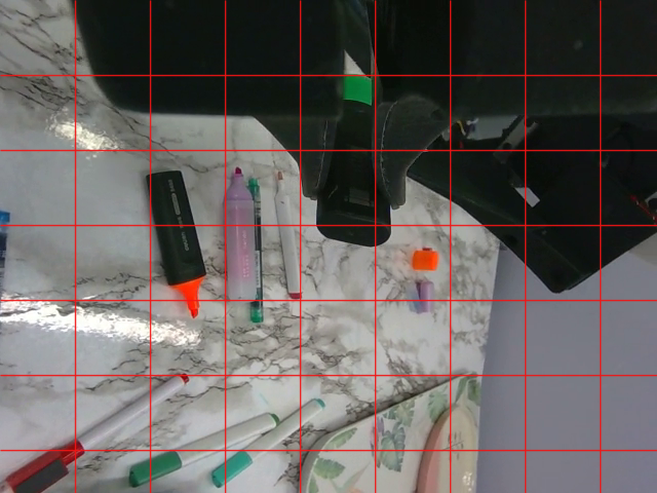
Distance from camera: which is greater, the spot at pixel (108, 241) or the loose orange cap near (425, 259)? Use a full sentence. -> Looking at the spot at pixel (108, 241) and the loose orange cap near (425, 259), the one further back is the loose orange cap near (425, 259).
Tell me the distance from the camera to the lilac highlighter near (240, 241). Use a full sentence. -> The lilac highlighter near (240, 241) appears at a camera distance of 0.302 m.
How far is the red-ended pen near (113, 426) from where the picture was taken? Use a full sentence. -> Seen from the camera, the red-ended pen near (113, 426) lies at a depth of 0.240 m.
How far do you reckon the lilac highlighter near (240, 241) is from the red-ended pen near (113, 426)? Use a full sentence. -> A string stretched from the lilac highlighter near (240, 241) to the red-ended pen near (113, 426) would measure 0.143 m.
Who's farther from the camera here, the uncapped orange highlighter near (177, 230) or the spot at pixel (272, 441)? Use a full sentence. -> Seen from the camera, of the uncapped orange highlighter near (177, 230) and the spot at pixel (272, 441) the further one is the spot at pixel (272, 441).
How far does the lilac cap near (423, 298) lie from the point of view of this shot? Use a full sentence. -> The distance from the camera to the lilac cap near (423, 298) is 0.540 m.
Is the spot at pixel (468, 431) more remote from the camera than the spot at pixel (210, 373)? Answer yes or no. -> yes
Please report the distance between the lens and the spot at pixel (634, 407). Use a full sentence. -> Seen from the camera, the spot at pixel (634, 407) lies at a depth of 0.638 m.
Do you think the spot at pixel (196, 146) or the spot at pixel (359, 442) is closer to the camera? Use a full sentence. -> In the depth comparison of the spot at pixel (196, 146) and the spot at pixel (359, 442), the closer one is the spot at pixel (196, 146).
